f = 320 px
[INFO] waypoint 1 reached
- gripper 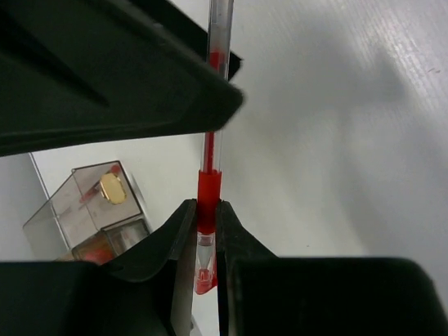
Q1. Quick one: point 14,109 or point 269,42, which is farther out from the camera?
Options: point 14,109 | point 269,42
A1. point 269,42

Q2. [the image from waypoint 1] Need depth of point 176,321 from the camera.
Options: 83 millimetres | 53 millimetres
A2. 83 millimetres

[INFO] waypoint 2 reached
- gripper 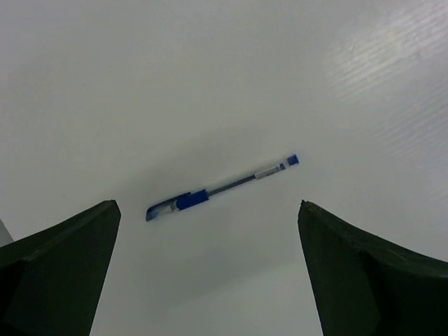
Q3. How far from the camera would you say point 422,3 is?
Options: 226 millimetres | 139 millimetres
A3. 226 millimetres

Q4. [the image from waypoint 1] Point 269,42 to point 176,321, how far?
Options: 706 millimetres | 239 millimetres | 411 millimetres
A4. 239 millimetres

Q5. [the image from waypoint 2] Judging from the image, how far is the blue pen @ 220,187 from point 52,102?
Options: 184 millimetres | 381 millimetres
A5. 184 millimetres

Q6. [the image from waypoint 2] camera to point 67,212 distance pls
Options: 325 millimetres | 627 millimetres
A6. 325 millimetres

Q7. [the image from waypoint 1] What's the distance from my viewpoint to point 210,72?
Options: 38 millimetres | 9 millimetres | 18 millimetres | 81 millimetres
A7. 81 millimetres

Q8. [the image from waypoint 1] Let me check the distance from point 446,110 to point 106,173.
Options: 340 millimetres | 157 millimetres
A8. 340 millimetres

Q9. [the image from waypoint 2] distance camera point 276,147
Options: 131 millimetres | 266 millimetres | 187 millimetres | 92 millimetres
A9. 266 millimetres

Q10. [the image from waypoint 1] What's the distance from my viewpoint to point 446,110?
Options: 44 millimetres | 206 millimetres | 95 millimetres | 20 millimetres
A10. 206 millimetres

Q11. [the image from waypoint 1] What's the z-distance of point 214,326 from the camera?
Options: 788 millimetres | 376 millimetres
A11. 376 millimetres

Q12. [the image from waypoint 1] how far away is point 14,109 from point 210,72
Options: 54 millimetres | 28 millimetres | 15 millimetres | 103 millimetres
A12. 54 millimetres

